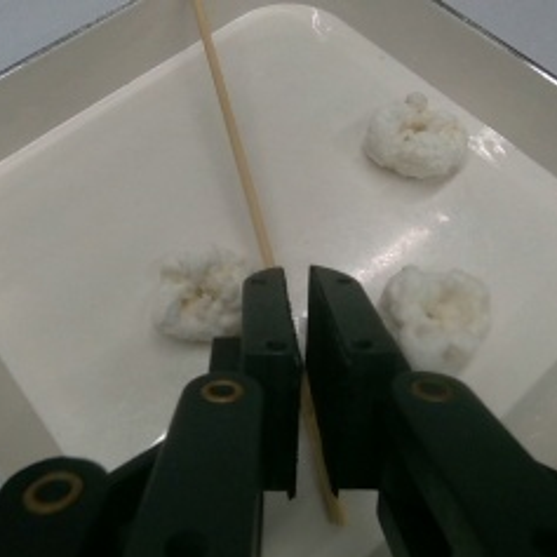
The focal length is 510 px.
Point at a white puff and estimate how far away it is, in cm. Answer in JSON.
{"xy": [414, 144], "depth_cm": 12.4}
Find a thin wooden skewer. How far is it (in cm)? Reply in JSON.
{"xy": [207, 45], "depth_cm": 15.0}
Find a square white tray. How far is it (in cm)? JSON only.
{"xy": [59, 182], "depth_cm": 13.5}
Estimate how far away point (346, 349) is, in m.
0.072
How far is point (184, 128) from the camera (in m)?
0.142
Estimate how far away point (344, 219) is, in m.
0.128
